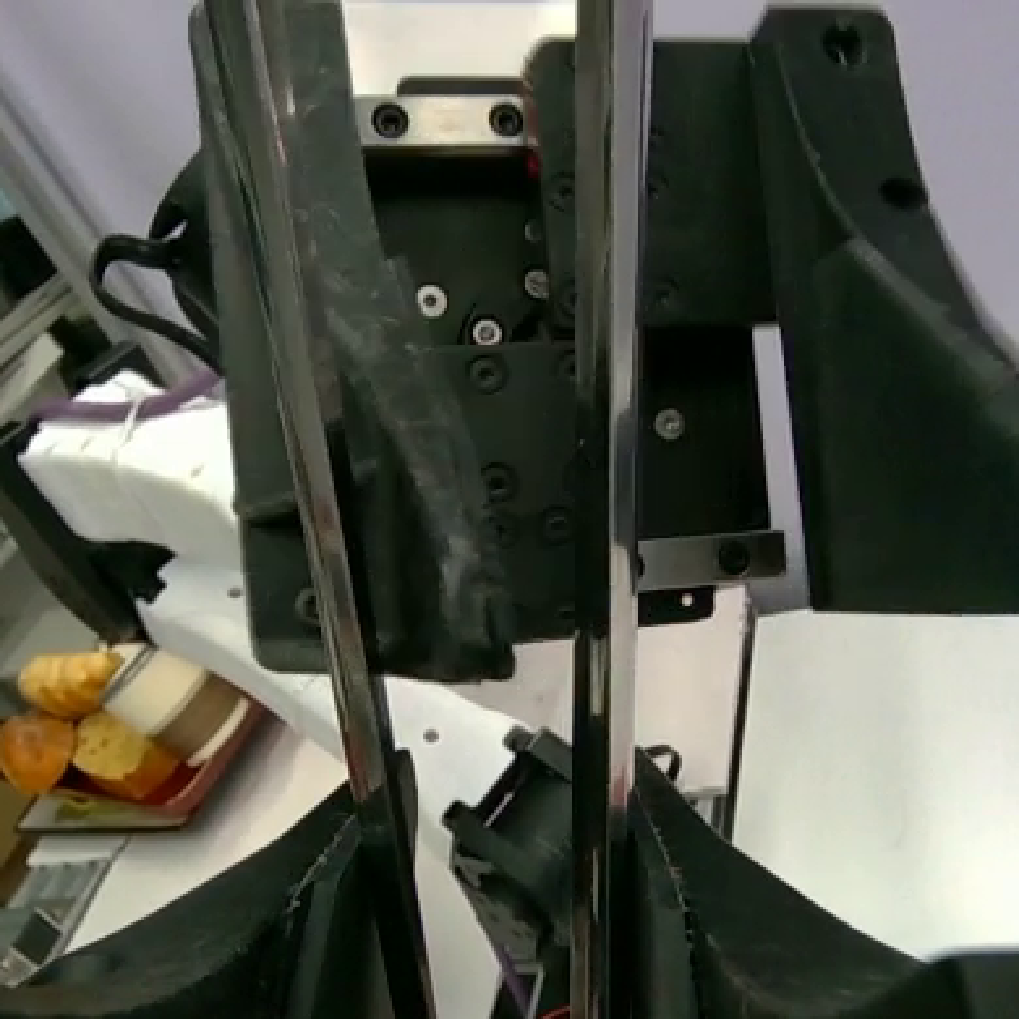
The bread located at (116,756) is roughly 6.9 centimeters across.
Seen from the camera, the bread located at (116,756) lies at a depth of 72.1 centimeters.
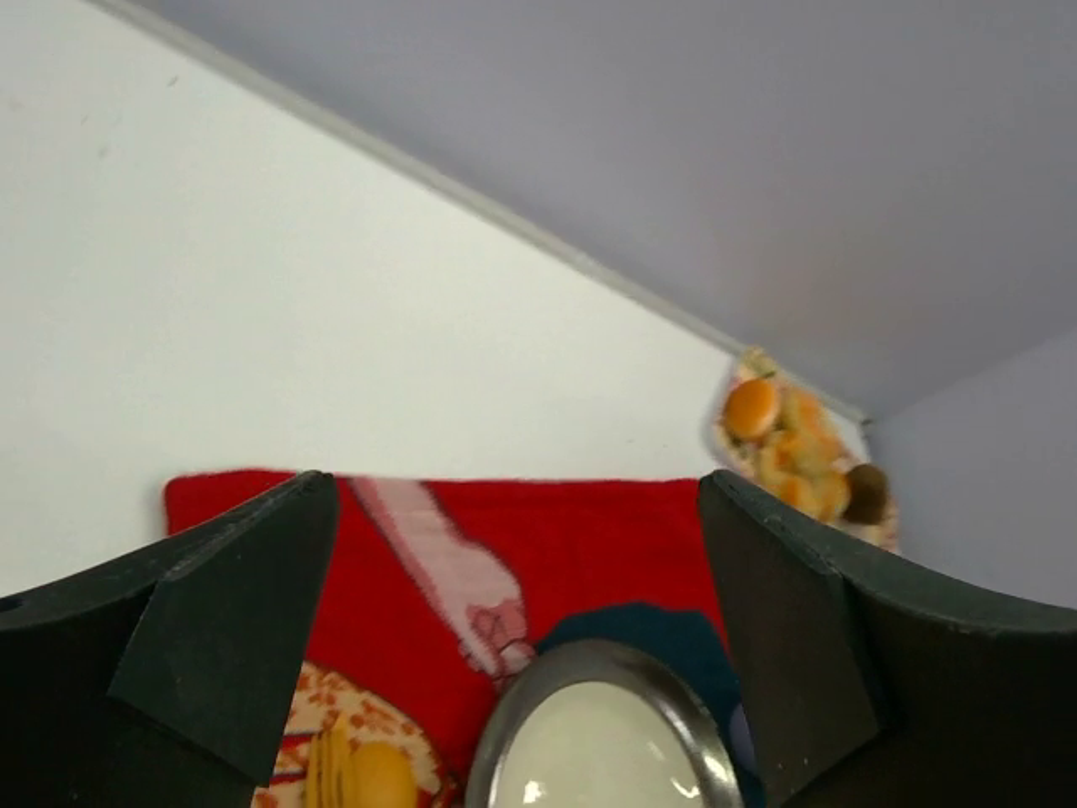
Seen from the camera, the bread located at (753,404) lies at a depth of 70.3 centimeters.
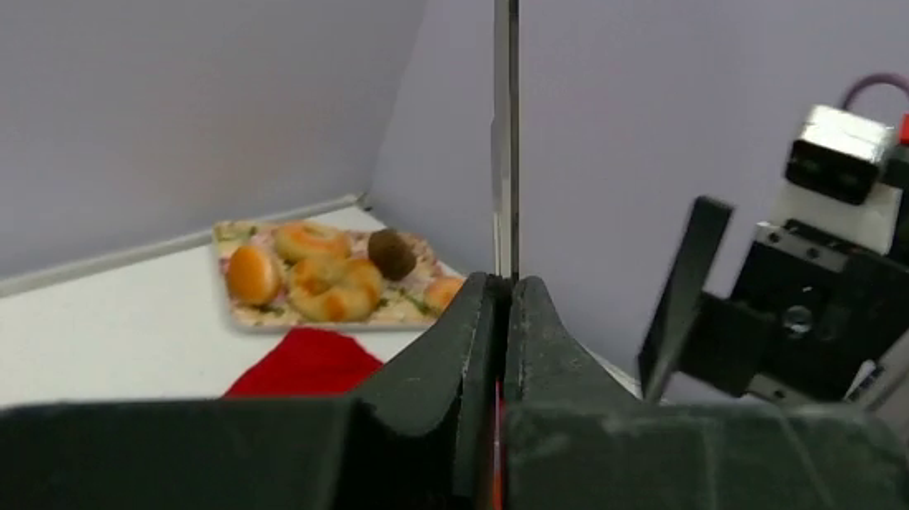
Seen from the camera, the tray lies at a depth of 81.5 centimeters.
